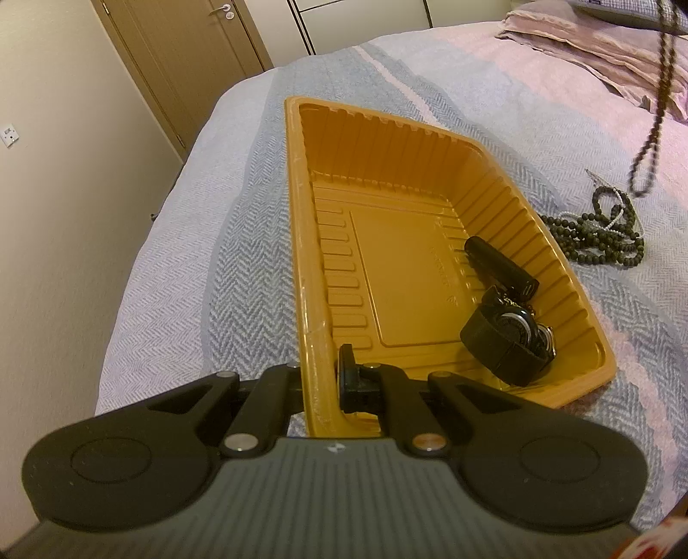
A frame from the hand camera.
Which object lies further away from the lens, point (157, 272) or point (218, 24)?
point (218, 24)

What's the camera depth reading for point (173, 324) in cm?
29.8 cm

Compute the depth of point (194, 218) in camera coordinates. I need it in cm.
42.4 cm

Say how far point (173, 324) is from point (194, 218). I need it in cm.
18.5 cm

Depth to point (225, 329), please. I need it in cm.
27.6 cm

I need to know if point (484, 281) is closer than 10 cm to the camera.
no

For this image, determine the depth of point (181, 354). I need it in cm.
27.0 cm

